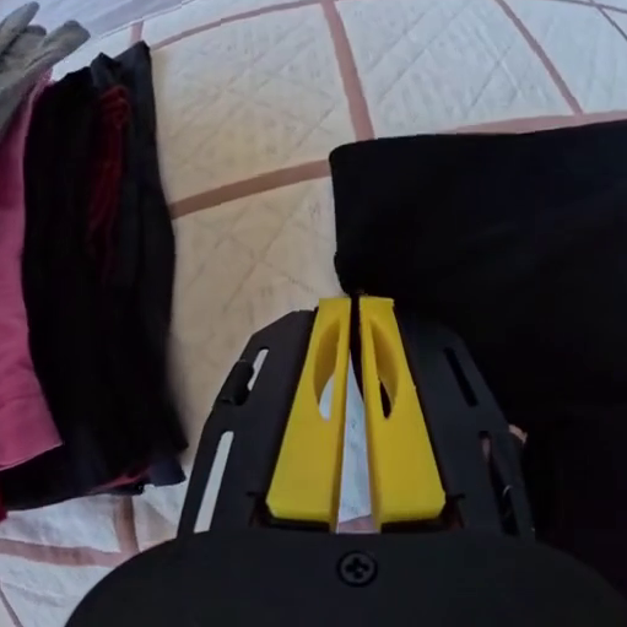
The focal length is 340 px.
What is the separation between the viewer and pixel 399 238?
13.4 centimetres

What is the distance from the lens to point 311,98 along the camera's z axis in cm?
15.5

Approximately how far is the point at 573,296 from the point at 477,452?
0.321 ft

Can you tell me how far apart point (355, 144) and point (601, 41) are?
259 millimetres

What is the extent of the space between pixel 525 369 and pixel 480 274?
0.043m

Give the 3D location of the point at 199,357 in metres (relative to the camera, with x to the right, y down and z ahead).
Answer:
(-0.045, 0.017, 0.131)

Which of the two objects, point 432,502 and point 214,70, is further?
point 214,70

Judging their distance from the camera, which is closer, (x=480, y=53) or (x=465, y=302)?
(x=465, y=302)

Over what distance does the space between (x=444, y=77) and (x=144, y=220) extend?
17.0 cm

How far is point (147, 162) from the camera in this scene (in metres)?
0.145

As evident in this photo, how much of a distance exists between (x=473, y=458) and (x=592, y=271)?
0.114 meters

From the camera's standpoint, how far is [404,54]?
15.9 centimetres

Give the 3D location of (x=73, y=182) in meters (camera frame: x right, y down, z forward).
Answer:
(-0.092, -0.048, 0.107)

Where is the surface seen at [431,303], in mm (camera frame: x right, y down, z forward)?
(46, -4, 129)

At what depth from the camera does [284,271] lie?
0.136 m

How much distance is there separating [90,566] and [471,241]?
223 mm

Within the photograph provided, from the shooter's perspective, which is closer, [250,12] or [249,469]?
[249,469]

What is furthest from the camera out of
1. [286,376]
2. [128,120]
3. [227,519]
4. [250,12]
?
[250,12]

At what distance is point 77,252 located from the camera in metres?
0.098

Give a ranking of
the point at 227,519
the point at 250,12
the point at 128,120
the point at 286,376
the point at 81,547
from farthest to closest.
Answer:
the point at 250,12 → the point at 128,120 → the point at 81,547 → the point at 286,376 → the point at 227,519

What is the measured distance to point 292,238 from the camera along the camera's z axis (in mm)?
139

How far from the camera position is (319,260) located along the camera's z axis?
136mm

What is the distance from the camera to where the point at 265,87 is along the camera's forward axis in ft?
0.521
